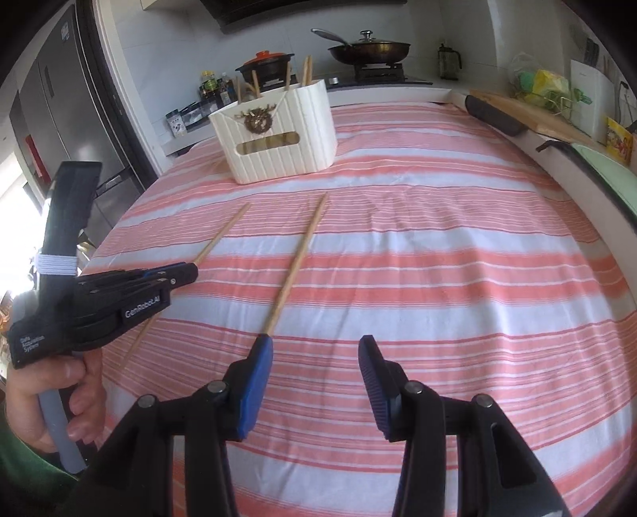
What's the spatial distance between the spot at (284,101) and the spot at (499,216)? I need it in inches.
11.0 inches
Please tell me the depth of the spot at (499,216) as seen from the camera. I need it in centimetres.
19.6 centimetres
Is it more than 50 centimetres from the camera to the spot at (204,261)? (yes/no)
no
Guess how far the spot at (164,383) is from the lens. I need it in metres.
0.157 metres
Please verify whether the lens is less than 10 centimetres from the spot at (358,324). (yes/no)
no
